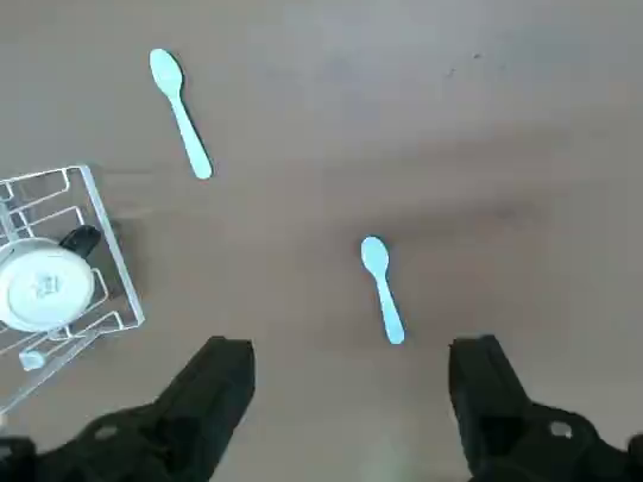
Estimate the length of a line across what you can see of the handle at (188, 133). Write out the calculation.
Real size ≈ 10.3 cm
Edge pixels: (174, 97), (206, 178)
Size in pixels = √((206 - 174)² + (178 - 97)²) = 87 px
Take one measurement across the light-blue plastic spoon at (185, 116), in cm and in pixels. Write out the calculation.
Real size ≈ 15.9 cm
Edge pixels: (156, 48), (210, 175)
Size in pixels = √((210 - 156)² + (175 - 48)²) = 138 px
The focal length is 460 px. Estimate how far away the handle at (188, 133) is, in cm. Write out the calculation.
Distance = focal length · real size / size in pixels = 460 · 10.3 / 87 = 54.5 cm
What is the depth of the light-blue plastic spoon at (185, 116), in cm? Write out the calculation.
Distance = focal length · real size / size in pixels = 460 · 15.9 / 138 = 53.0 cm
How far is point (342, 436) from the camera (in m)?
0.657
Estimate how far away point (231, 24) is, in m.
0.523
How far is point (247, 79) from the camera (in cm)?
53.8
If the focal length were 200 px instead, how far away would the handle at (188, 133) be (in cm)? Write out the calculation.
Distance = focal length · real size / size in pixels = 200 · 10.3 / 87 = 23.7 cm
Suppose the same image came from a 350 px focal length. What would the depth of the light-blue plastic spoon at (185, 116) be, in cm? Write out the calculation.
Distance = focal length · real size / size in pixels = 350 · 15.9 / 138 = 40.3 cm
